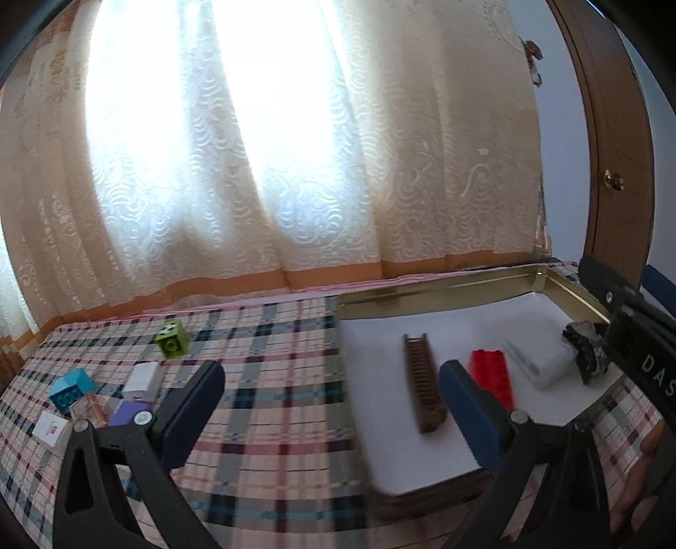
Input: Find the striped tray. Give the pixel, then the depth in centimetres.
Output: not in this picture
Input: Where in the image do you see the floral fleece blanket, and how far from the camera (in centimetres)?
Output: floral fleece blanket not visible
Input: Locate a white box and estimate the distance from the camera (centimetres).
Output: [142, 380], 20 centimeters
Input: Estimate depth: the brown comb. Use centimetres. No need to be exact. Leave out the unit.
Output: 18
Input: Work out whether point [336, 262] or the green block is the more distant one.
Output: point [336, 262]
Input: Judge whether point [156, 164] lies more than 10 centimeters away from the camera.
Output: yes
